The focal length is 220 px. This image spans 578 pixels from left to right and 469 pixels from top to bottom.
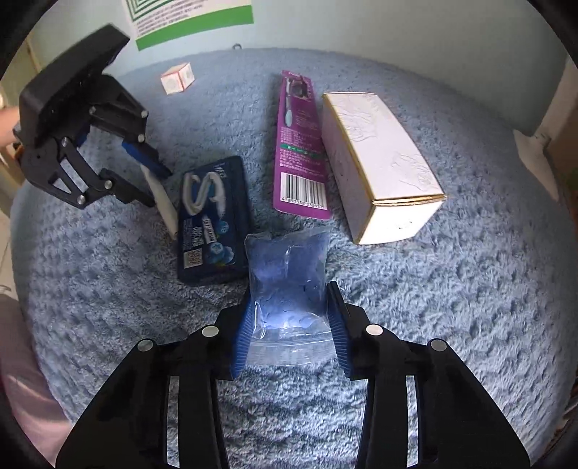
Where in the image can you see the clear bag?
(289, 281)

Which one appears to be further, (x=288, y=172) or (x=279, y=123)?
(x=279, y=123)

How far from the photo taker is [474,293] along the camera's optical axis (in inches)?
4.62

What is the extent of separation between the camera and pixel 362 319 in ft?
0.283

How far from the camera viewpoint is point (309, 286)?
10.3 centimetres

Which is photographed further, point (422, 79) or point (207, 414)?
point (422, 79)

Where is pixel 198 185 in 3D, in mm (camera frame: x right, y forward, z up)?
(-68, 148, 36)

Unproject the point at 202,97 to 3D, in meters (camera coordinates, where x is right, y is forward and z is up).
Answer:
(-0.127, 0.254, 0.197)

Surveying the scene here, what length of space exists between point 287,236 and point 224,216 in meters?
0.046

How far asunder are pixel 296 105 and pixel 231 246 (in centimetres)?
16.5

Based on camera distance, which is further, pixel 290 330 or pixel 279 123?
pixel 279 123

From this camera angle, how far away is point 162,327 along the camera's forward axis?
0.122 metres

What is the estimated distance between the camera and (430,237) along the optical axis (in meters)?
0.141

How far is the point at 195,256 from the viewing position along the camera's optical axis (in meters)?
0.125

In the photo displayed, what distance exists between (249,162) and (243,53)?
0.377m

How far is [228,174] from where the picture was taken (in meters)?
0.151

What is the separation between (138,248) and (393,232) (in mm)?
191

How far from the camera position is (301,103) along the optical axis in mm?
207
